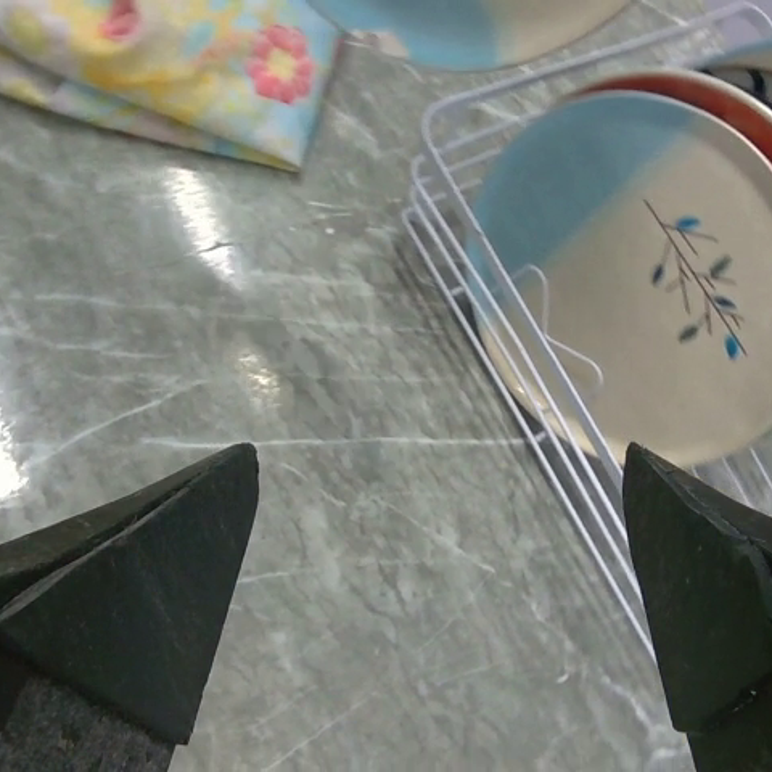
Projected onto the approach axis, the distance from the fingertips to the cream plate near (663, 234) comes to 180mm.
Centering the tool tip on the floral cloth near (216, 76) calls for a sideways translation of 138mm to the left.
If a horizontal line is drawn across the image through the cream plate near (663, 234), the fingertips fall below it.
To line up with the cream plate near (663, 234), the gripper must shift right.
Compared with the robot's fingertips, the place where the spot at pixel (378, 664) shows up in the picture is lower.
